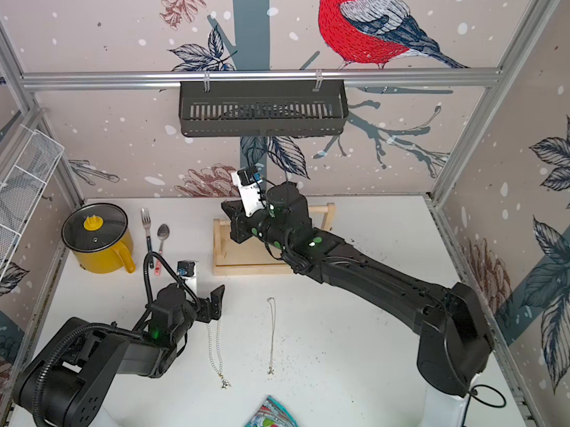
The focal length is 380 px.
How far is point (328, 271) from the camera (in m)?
0.62
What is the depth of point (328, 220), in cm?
89.1
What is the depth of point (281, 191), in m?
0.66
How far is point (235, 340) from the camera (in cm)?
92.4
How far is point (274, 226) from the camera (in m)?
0.67
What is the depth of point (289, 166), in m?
1.20
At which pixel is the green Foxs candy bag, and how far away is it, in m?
(273, 426), 0.762 m
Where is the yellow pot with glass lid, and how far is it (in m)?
(100, 237), 0.976 m
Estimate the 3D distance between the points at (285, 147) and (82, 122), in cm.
58.9
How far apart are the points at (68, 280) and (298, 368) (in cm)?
65.4
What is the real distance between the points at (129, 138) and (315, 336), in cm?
75.4
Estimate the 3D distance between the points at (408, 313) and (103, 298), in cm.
77.1
